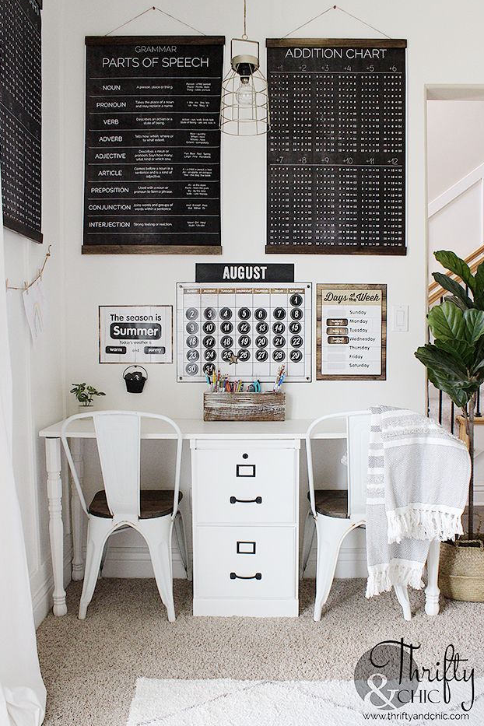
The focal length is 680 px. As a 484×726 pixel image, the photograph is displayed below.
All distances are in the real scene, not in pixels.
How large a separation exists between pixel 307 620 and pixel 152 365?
1335 millimetres

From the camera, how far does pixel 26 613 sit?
6.85 ft

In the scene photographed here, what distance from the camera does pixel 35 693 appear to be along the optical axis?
207 centimetres

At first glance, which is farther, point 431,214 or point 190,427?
point 431,214

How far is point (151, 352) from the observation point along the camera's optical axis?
324 cm

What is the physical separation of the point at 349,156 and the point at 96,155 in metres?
1.18

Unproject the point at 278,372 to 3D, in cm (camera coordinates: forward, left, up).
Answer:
(323, -17, -4)

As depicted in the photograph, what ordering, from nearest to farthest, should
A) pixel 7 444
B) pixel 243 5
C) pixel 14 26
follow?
pixel 7 444 < pixel 14 26 < pixel 243 5

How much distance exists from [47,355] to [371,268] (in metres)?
1.54

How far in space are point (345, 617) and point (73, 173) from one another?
2.31m

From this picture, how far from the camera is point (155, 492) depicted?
3.08m

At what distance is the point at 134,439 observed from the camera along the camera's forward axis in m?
2.63

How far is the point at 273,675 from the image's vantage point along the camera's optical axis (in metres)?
2.31

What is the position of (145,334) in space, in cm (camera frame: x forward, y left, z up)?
(324, 46, 14)

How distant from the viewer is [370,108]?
3.19 meters

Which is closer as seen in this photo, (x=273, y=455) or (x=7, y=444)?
(x=7, y=444)

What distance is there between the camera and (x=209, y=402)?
3107mm

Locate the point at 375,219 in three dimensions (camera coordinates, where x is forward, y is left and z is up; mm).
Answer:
(3208, -627, 676)

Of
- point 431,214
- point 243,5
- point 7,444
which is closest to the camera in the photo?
point 7,444

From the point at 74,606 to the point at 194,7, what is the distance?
9.00 feet

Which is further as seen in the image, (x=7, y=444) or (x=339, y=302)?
(x=339, y=302)

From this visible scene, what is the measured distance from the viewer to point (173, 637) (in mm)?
2599

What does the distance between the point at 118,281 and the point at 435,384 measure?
4.99ft
